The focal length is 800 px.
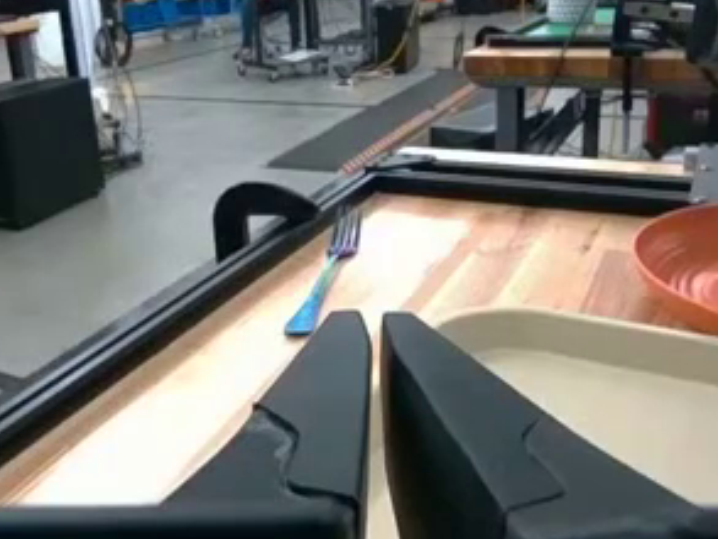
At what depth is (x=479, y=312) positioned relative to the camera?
0.501 m

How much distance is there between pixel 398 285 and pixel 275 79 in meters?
5.162

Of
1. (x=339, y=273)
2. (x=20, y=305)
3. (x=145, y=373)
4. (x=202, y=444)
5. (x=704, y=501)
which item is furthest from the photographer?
(x=20, y=305)

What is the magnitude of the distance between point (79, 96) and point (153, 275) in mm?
1169

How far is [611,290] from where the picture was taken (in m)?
0.586

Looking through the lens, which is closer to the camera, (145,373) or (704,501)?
(704,501)

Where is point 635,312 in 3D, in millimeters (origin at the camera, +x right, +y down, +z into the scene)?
(187, 28, 552)

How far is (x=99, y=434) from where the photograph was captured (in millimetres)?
436

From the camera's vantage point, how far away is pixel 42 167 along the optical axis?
10.672 ft

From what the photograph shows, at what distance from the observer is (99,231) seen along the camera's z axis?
315.6 centimetres

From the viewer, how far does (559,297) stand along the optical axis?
0.581 metres

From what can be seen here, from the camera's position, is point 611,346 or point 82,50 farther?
point 82,50

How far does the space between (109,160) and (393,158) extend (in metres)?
3.361

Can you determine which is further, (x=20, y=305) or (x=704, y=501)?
(x=20, y=305)

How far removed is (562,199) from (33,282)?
2.366 meters

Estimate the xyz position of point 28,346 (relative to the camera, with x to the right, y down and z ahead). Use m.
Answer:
(-0.962, 0.223, 2.276)

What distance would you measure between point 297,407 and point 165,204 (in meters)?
3.452

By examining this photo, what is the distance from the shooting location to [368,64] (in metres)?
5.430

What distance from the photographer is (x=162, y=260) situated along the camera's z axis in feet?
9.259

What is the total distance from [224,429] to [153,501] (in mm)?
64

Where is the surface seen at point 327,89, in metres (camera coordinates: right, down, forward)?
(-0.216, -1.206, 5.242)

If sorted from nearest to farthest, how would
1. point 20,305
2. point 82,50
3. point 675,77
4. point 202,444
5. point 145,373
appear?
point 202,444 → point 145,373 → point 675,77 → point 20,305 → point 82,50

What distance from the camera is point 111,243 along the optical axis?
300.1 centimetres
